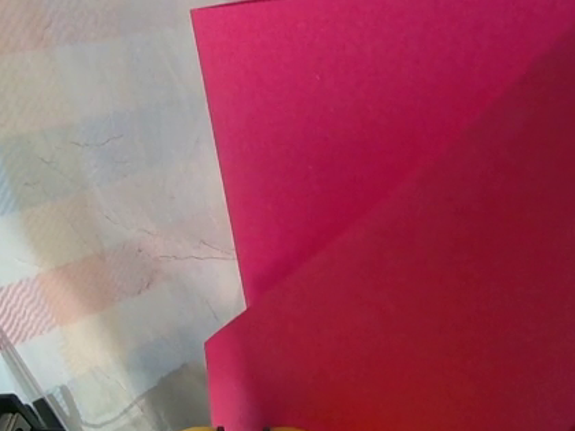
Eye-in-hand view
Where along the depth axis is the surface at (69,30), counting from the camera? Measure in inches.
5.5
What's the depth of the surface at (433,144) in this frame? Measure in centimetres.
6.3
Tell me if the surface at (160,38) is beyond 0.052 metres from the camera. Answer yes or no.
Yes.
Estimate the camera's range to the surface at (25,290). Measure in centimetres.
33.0
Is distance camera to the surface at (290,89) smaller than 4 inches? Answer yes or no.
Yes.
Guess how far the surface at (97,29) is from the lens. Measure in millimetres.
126
